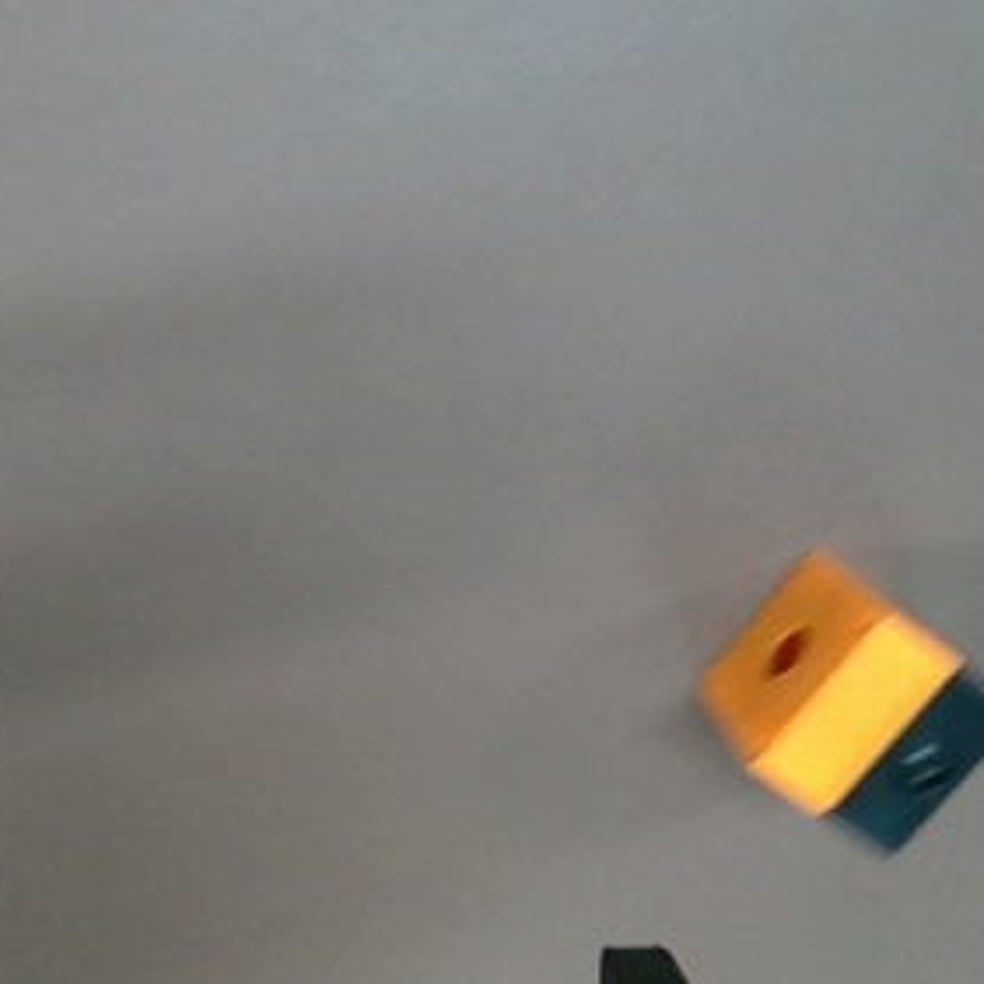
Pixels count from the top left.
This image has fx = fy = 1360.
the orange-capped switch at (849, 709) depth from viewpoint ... 47.2 centimetres
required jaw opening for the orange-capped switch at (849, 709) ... 9.1 centimetres
